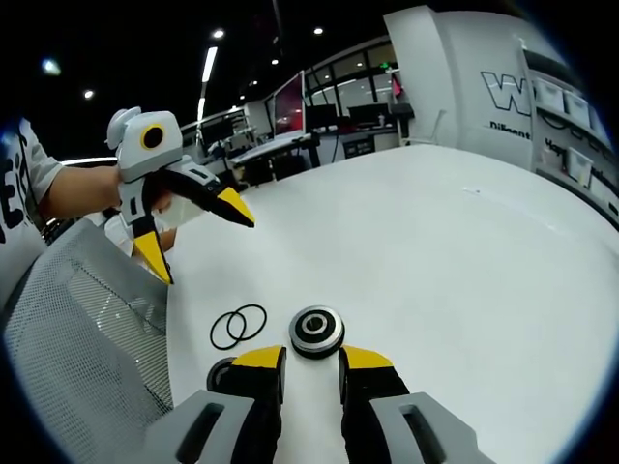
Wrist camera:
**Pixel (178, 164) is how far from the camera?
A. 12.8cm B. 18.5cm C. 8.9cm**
B

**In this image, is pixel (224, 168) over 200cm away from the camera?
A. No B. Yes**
B

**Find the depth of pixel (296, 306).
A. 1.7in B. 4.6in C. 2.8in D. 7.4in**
D

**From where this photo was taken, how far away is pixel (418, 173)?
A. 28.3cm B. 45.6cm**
B

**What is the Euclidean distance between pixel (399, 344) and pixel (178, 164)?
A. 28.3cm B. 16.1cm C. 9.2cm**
A

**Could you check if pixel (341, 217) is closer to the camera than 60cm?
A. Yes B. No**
A

